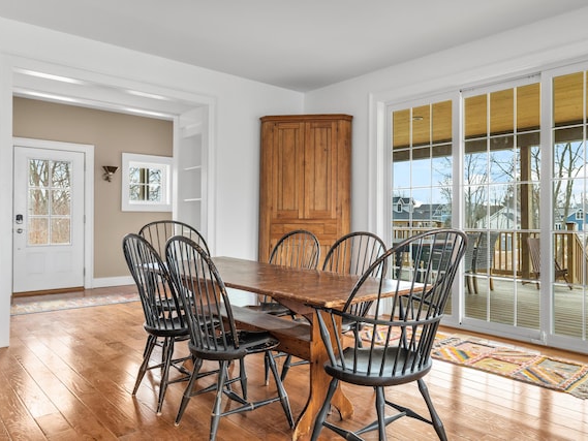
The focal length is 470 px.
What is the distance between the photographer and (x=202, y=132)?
521 cm

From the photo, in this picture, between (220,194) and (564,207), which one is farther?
(220,194)

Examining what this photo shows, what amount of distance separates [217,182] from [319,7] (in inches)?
88.9

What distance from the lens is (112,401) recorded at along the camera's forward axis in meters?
2.66

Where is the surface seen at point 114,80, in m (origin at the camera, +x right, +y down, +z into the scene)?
(-1.69, -1.32, 4.43)

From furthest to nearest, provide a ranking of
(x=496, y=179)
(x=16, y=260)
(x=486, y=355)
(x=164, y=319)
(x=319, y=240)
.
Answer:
(x=16, y=260) → (x=319, y=240) → (x=496, y=179) → (x=486, y=355) → (x=164, y=319)

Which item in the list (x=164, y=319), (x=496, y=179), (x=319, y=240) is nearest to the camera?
(x=164, y=319)

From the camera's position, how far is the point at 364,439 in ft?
7.23

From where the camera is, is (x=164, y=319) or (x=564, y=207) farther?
(x=564, y=207)

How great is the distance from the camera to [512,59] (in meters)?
3.88

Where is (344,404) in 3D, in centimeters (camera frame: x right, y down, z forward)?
(26, 96, 242)

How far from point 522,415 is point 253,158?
384 cm

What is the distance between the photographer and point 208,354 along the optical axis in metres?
2.21

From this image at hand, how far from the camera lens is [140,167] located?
7466mm

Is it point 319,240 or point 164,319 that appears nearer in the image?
point 164,319

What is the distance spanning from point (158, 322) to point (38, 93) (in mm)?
3879

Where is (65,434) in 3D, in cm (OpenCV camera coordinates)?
(-109, 102, 226)

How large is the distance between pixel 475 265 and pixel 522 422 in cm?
207

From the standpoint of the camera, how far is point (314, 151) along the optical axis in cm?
516

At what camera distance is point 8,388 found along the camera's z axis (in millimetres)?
2876

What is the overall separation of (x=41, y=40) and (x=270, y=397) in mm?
3508

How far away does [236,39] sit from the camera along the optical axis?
4231mm

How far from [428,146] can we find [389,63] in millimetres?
951
